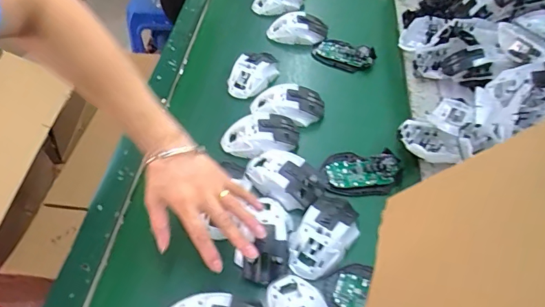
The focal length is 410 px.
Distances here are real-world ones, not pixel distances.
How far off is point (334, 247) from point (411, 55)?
41.0 centimetres

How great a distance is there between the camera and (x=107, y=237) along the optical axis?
21.01 inches

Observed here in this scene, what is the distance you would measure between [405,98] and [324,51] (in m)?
0.168

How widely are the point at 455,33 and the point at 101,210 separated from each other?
2.062 feet

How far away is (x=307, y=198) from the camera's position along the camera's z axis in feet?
1.790

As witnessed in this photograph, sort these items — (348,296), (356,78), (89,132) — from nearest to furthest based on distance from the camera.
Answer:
1. (348,296)
2. (356,78)
3. (89,132)

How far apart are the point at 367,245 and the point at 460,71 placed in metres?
0.314

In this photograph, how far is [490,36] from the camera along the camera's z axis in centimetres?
67.1

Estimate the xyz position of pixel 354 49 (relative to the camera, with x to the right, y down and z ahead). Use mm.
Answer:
(149, -189, 750)

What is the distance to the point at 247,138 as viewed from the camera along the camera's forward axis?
1.995ft

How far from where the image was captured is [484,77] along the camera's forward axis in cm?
65.7

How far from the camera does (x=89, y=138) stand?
141.2cm

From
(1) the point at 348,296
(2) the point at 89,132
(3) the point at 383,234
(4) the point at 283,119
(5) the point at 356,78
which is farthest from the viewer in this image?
(2) the point at 89,132

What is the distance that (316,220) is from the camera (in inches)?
20.07

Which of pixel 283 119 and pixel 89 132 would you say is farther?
pixel 89 132

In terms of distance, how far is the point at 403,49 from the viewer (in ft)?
2.409

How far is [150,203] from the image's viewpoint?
0.462 m

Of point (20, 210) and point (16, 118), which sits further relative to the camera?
point (20, 210)

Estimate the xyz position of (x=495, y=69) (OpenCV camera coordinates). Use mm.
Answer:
(351, -132, 660)

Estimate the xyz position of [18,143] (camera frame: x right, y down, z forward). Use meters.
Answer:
(-0.559, -0.022, 0.892)

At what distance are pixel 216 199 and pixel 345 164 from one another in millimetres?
221

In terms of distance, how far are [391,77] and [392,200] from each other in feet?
1.228

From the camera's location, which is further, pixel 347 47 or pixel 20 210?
pixel 20 210
